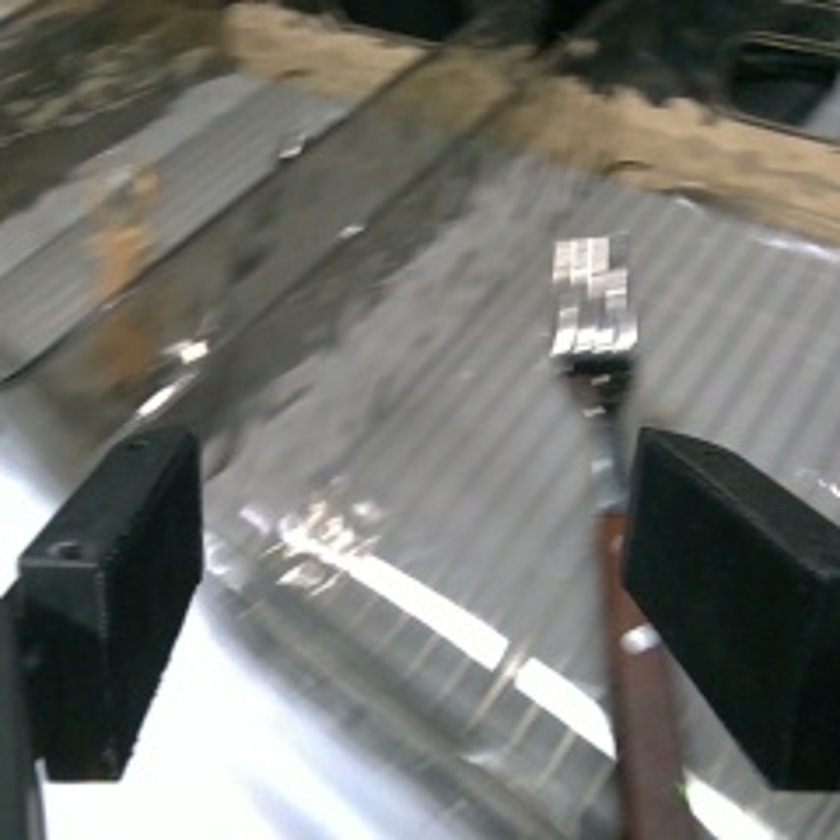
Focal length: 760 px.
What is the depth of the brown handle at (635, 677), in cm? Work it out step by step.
True span ≈ 1.3 cm
Edges: (609, 681), (665, 673)
Apparent span = √((665 − 609)² + (681 − 673)²) = 57 px
Distance = focal length × true span ÷ apparent span = 760 × 1.3 ÷ 57 = 17.3 cm
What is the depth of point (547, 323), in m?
0.270
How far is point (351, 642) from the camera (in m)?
0.209
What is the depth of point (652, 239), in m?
0.289
